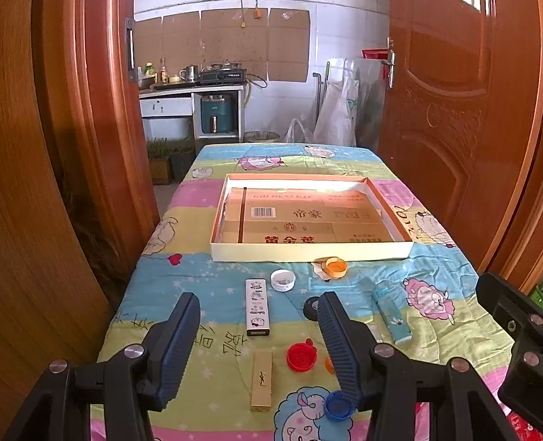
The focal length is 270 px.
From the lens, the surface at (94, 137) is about 10 inches away.
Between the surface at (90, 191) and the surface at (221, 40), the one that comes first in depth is the surface at (90, 191).
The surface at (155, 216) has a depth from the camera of 17 inches.
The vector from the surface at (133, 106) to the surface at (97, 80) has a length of 4 inches.
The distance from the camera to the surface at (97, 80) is 10 inches.
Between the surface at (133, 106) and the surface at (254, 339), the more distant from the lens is the surface at (133, 106).
